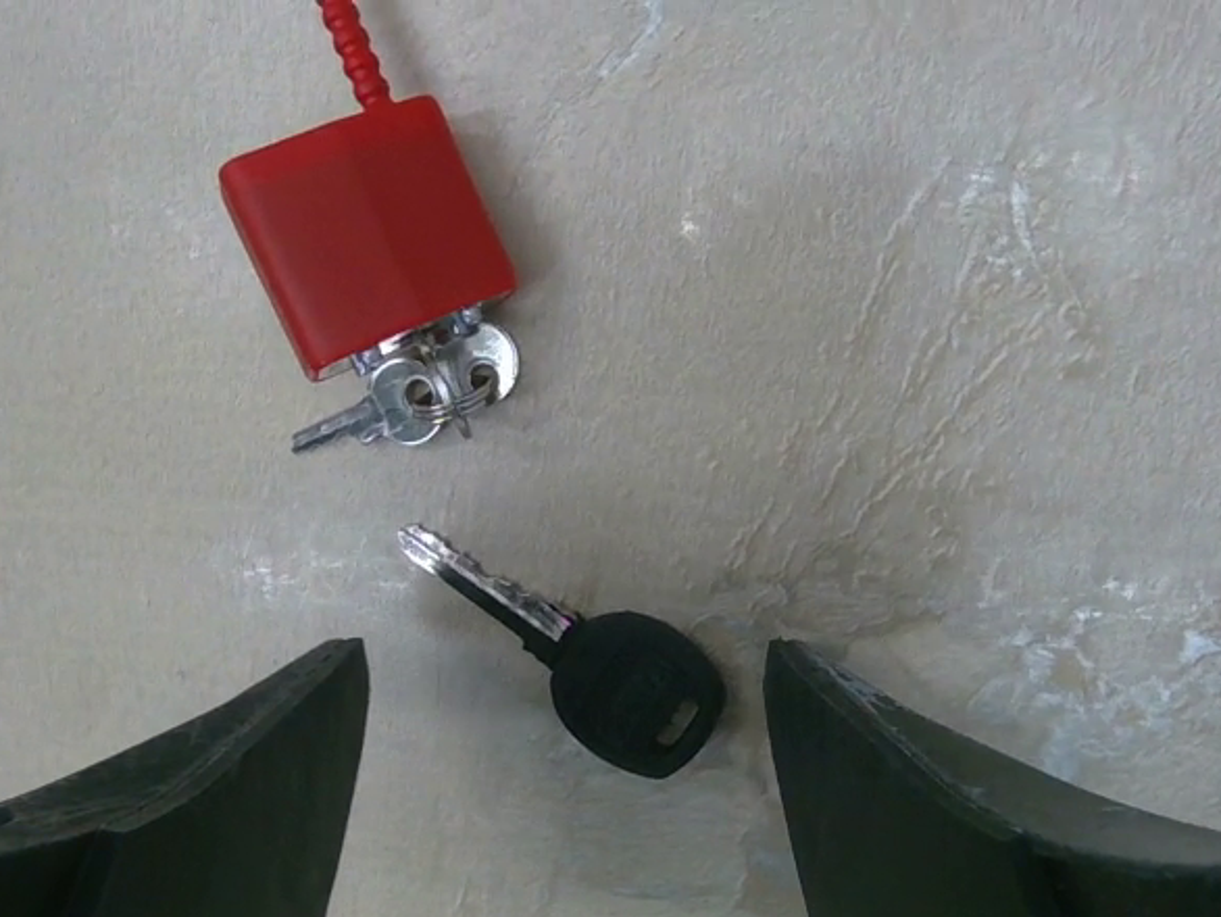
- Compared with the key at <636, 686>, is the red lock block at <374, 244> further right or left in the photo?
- Left
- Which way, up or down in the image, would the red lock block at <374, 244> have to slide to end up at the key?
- Down
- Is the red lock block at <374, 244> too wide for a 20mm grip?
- Yes
